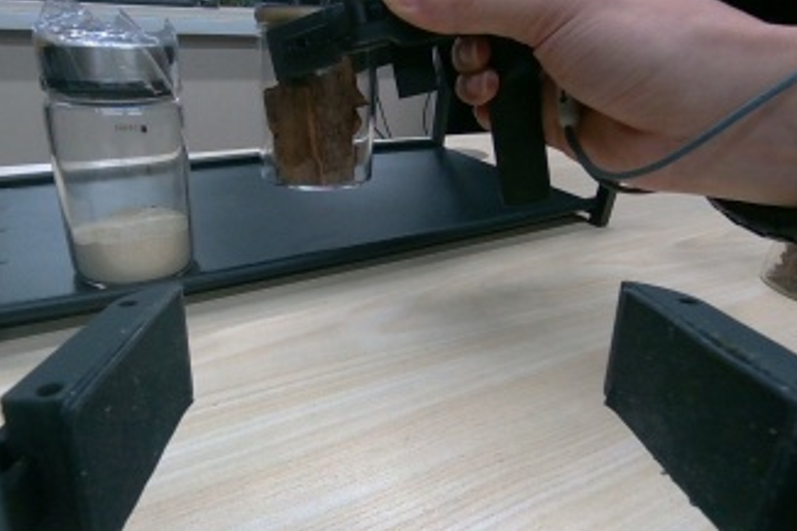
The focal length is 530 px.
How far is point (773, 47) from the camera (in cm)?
16.2
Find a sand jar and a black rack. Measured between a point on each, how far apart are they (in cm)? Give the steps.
Sand jar: pixel (319, 106), depth ≈ 26.8 cm
Black rack: pixel (272, 231), depth ≈ 32.2 cm
Gap in the image plane ≈ 6.7 cm
Depth gap = 32.2 − 26.8 = 5.4 cm
Total distance = √(gap in the image plane² + depth gap²) = √(6.7² + 5.4²) = 8.6 cm
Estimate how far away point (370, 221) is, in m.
0.35
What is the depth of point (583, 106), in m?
0.21
